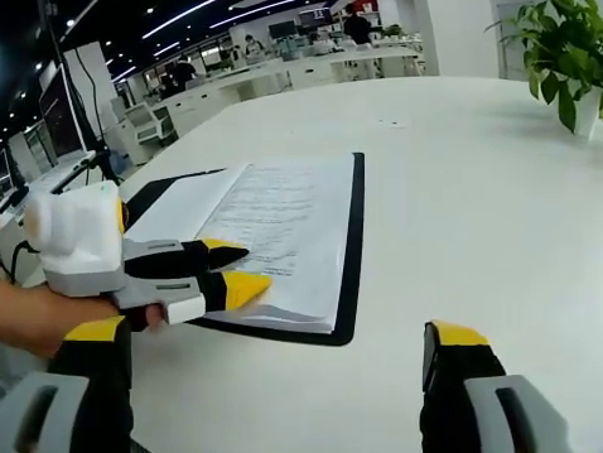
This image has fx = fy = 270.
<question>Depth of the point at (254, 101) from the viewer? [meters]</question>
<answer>1.052</answer>
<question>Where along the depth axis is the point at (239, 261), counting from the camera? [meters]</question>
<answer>0.266</answer>
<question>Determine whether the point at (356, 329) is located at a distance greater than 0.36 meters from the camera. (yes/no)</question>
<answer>No.</answer>
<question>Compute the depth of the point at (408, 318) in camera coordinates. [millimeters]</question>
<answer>188</answer>
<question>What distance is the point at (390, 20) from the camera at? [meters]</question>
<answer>4.709</answer>
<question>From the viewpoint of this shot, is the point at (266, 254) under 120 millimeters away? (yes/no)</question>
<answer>No.</answer>
